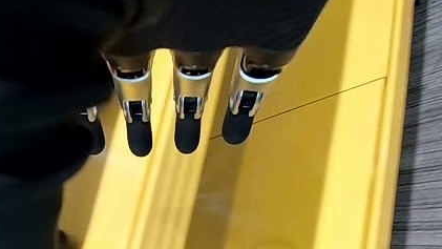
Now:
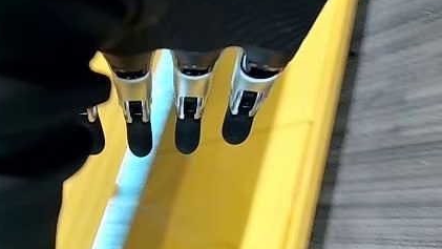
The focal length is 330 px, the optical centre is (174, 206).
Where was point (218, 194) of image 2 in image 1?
[284, 172]
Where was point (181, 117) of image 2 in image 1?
on the gripper
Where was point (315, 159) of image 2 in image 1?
[393, 119]
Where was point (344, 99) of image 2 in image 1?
[417, 51]
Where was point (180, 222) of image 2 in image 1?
[244, 205]
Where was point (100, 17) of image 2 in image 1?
on the gripper
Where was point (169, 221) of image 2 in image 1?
[233, 205]
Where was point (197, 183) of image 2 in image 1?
[259, 163]
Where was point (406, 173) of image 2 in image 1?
out of view
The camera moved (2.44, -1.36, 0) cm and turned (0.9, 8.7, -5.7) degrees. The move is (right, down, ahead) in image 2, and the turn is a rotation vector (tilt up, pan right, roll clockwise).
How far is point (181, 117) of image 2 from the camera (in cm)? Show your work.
Same point in image 1: it moves with the camera, so can't triangulate
Estimated depth ≈ 16.5 cm
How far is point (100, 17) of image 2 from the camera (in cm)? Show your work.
Same point in image 1: it moves with the camera, so can't triangulate
Estimated depth ≈ 5.5 cm
